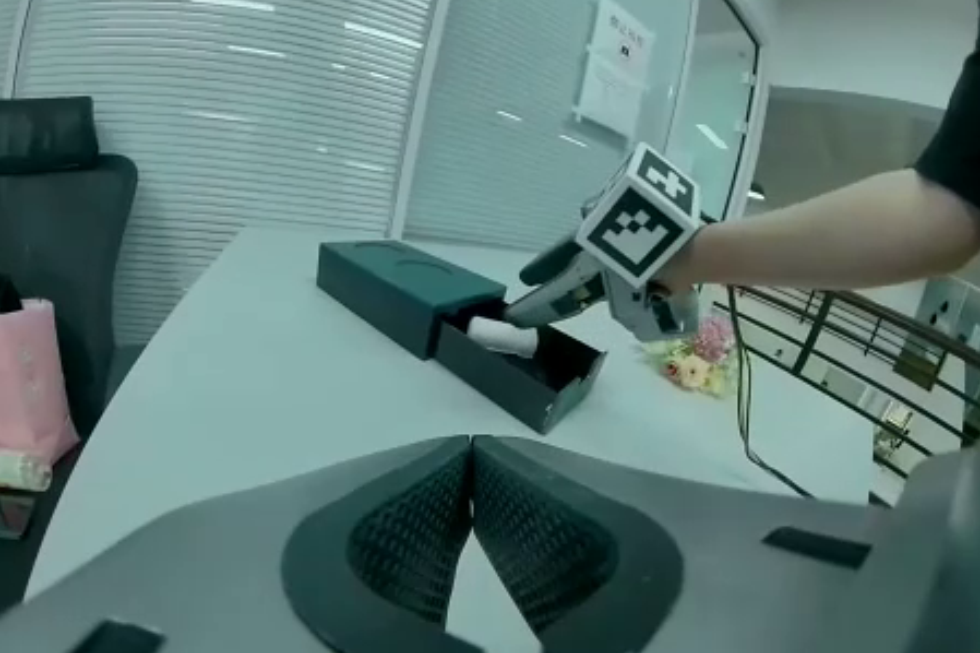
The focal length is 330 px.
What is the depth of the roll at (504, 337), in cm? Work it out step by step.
Physical span ≈ 8.3 cm
Edges: (468, 329), (534, 344)
Apparent span = √((534 − 468)² + (344 − 329)²) = 68 px
Depth = focal length × physical span / apparent span = 330 × 8.3 / 68 = 40.3 cm
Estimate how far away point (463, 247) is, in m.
1.005
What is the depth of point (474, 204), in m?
1.027
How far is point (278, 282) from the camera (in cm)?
46.6
